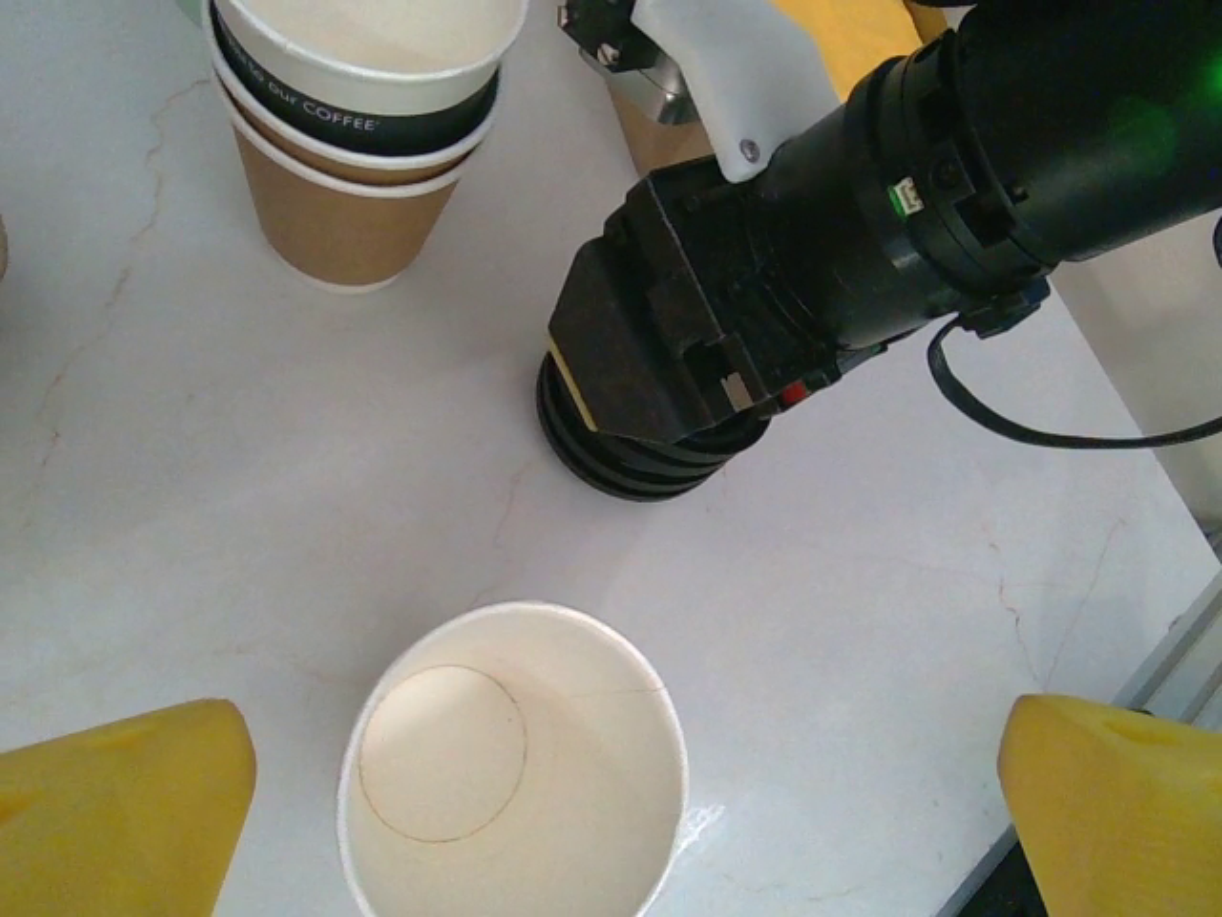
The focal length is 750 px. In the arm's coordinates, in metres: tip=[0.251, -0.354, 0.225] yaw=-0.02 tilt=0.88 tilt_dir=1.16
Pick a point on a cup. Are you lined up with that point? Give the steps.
Cup: at (623, 820)
Going straight down, the gripper lands at: (386, 731)
Offset right in the picture ≈ 0.052 m
Offset up in the picture ≈ -0.023 m
Picture right, in the arm's axes = (cos(yaw), sin(yaw)) = (cos(-0.02), sin(-0.02)) = (1.000, -0.020)
Picture up, in the arm's axes = (-sin(yaw), cos(yaw)) = (0.020, 1.000)
Move = offset right * picture right + offset up * picture up = 0.052 * (1.000, -0.020) + (-0.023) * (0.020, 1.000) = (0.052, -0.024) m
New position = tip + move = (0.251, -0.354) + (0.052, -0.024) = (0.303, -0.378) m
Length of the move = sqrt(0.052^2 + (-0.024)^2) = 0.057 m
Lined up (within 0.02 m)? 0.057 >= 0.02, so no
